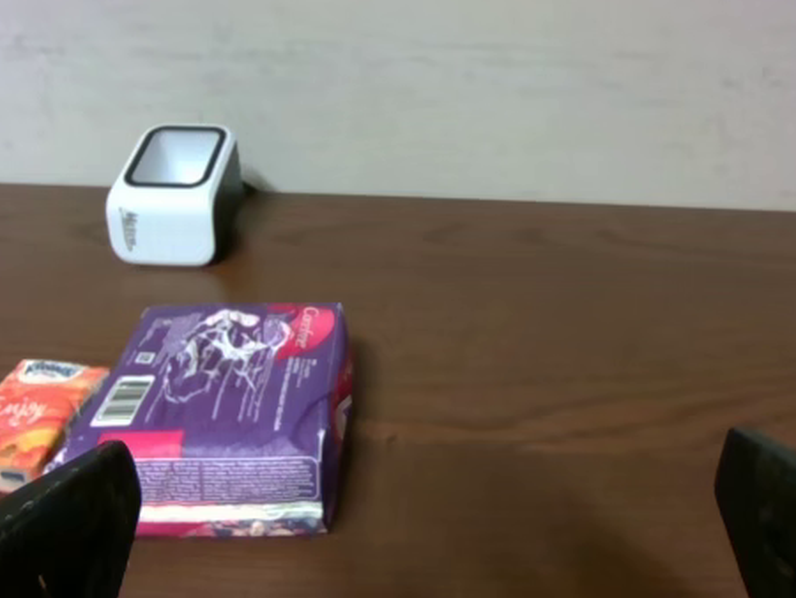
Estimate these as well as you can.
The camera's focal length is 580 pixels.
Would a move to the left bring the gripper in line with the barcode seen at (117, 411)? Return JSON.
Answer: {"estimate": true}
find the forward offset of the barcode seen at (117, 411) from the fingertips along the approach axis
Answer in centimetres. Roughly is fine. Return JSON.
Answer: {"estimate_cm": 14}
